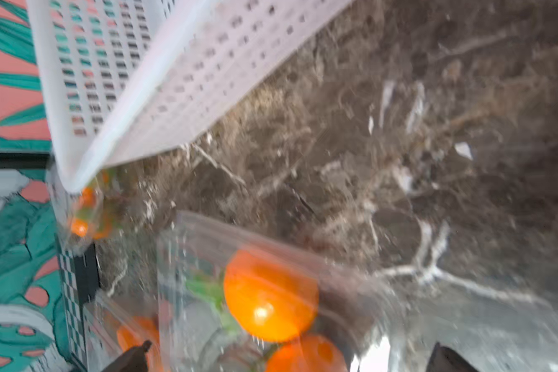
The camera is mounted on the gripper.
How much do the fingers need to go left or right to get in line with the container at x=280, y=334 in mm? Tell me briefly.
Maybe 5 millimetres to the left.
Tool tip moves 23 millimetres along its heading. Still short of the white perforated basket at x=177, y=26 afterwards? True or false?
true
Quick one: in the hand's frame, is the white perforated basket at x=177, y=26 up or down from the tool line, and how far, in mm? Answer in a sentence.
Shift 94 millimetres up.
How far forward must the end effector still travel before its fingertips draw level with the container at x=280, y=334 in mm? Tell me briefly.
60 millimetres ahead.
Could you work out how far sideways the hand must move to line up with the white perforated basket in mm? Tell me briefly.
About 38 millimetres to the left, I think.
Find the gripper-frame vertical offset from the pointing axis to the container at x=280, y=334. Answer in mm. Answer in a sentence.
The gripper should go 61 millimetres down.
